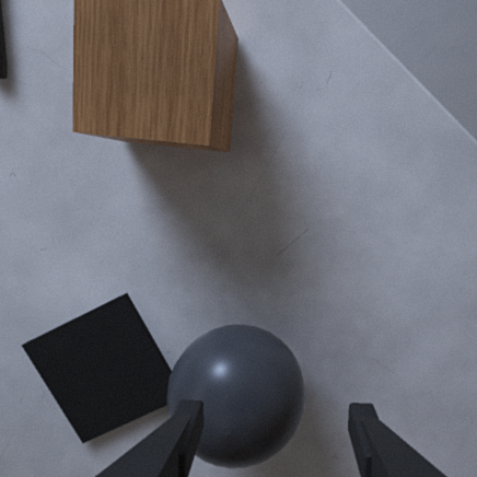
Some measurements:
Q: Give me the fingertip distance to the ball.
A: My estimate: 0.050m.
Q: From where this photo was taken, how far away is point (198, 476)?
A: Point (198, 476) sits about 0.269m away.
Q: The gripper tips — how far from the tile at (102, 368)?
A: 0.147m away.
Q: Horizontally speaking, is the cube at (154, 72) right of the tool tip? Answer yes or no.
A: no
